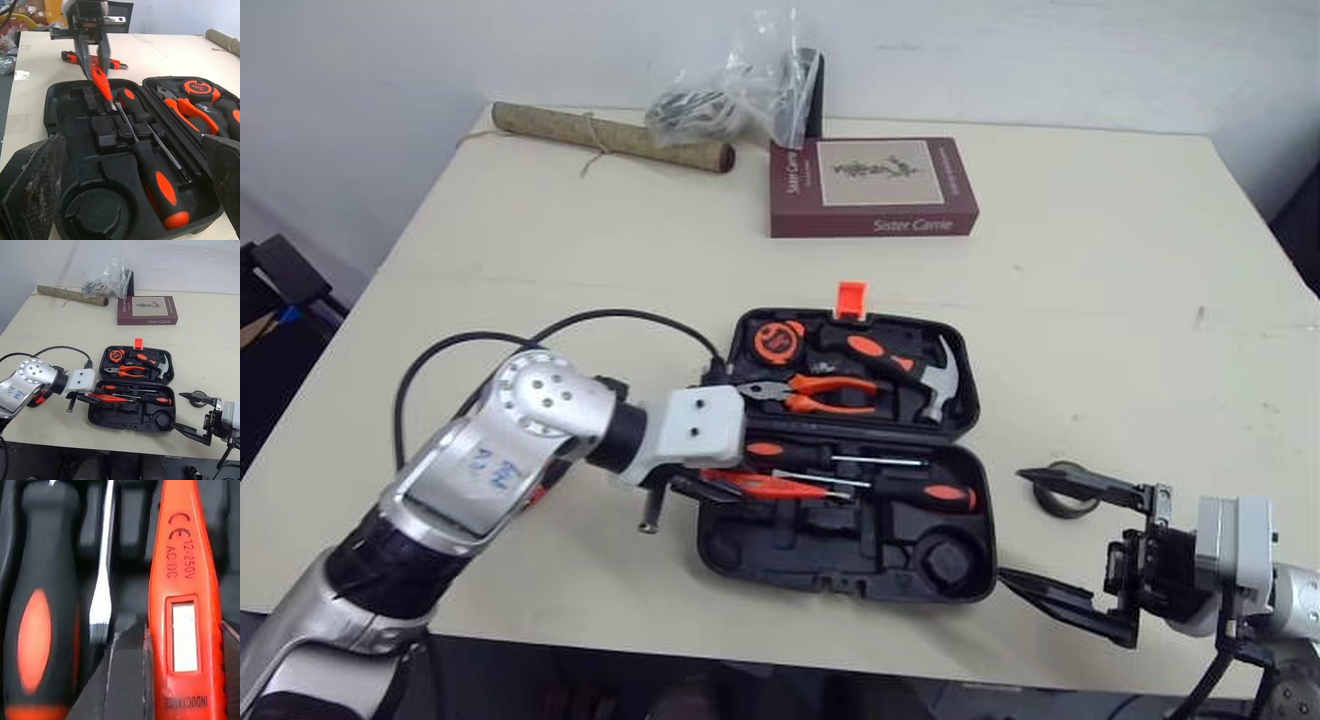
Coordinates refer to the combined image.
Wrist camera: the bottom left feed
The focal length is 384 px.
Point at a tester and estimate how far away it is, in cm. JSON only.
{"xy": [180, 547], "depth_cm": 10.3}
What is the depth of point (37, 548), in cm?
12.8
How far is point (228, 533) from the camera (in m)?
0.152
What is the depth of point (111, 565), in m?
0.139
